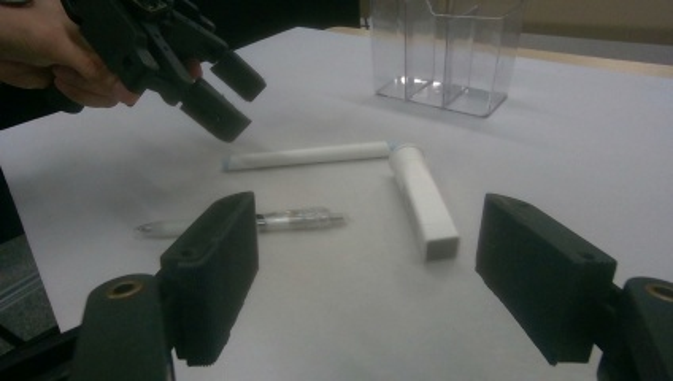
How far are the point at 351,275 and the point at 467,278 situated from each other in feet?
0.209

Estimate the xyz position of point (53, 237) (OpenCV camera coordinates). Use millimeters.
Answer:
(-212, 35, 256)

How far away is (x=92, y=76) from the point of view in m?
0.223

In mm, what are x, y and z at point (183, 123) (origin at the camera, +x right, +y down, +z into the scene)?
(-172, -76, 386)

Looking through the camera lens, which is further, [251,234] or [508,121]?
[508,121]

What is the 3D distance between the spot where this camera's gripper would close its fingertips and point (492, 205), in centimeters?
3.9

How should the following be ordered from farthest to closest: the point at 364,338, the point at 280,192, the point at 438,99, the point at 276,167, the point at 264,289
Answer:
the point at 438,99 > the point at 276,167 > the point at 280,192 > the point at 264,289 > the point at 364,338

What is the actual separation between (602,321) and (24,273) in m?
1.507

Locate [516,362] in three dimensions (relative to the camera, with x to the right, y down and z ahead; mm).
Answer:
(80, 76, 151)

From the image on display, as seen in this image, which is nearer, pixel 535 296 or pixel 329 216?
pixel 535 296

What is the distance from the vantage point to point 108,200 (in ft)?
0.937

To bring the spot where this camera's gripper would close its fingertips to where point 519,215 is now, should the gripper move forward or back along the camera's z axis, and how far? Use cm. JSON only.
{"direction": "back", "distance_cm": 2.9}

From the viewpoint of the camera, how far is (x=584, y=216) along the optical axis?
0.697ft

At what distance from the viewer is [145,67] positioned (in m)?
0.194

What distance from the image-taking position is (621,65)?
16.62 inches

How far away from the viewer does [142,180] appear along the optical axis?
30.4 centimetres

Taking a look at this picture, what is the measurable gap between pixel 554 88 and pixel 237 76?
0.313m

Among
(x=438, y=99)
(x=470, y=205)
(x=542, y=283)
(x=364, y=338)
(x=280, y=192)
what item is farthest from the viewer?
(x=438, y=99)

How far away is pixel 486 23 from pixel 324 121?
16.5cm

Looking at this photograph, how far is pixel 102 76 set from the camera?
225 mm

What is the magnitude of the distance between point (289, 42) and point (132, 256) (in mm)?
473

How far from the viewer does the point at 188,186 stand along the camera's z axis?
289mm

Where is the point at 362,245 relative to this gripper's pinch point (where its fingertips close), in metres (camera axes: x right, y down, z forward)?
(0.008, 0.028, 0.103)

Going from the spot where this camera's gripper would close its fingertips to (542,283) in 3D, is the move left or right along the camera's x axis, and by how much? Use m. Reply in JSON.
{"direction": "right", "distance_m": 0.036}

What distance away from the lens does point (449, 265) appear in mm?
196

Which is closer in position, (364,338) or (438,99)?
(364,338)

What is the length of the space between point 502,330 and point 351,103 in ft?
0.897
